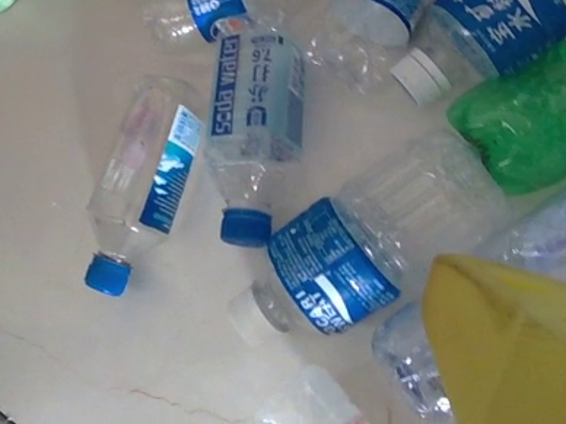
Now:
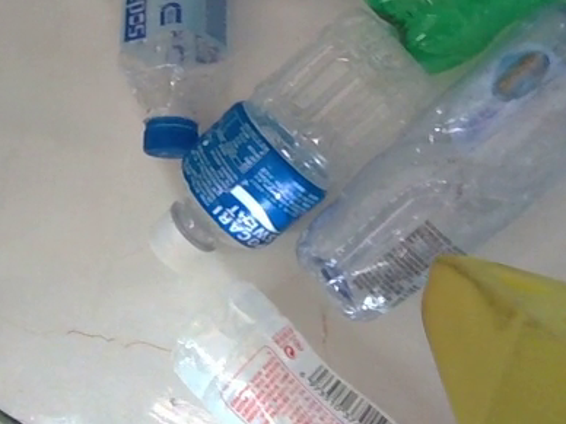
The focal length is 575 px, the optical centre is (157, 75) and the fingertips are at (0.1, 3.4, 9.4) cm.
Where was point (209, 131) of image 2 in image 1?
[296, 221]
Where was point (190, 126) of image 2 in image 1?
[265, 219]
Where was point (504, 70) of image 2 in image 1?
out of view
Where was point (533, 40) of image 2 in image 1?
out of view
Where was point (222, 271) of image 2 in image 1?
[294, 353]
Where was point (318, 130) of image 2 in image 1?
[401, 235]
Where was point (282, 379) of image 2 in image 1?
out of view
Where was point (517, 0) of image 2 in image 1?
out of view
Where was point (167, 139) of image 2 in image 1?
[243, 229]
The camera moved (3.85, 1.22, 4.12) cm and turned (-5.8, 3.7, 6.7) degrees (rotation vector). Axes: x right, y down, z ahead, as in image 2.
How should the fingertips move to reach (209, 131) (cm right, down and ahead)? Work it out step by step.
Same point in image 1: (296, 221)
Lens distortion: small
With the camera's turn undone = (296, 221) rotated by (5.8, -3.7, -6.7) degrees = (267, 145)
Shift in x = 267 - 209 = 58 px
Pixels from centre = 267 - 157 = 110 px
Depth = (focal length * move right - pixels from centre * move ahead) / shift = (575 * 3.85 - 110 * 4.12) / 58 = (2213.75 - 453.2) / 58 = 1760.55 / 58 = 30.4 cm
Right of the camera = (x - centre x) * depth / focal length = (209 - 157) * 30.4 / 575 = 2.7 cm
Down from the camera = (y - centre y) * depth / focal length = (131 - 75) * 30.4 / 575 = 3.0 cm
Offset = (right, down, depth) - fingertips = (2.7, 3.0, 30.4) - (0.1, 3.4, 9.4) = (2.6, -0.4, 21.0) cm
Between the fingers? no
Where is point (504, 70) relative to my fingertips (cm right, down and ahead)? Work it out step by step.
Same point in image 1: out of view, so can't triangulate
Estimated depth ~ 23.9 cm
Right of the camera ~ 14.6 cm
Down from the camera ~ -0.2 cm
Offset = (right, down, depth) - fingertips = (14.6, -0.2, 23.9) - (0.1, 3.4, 9.4) = (14.5, -3.6, 14.5) cm
Between the fingers? no
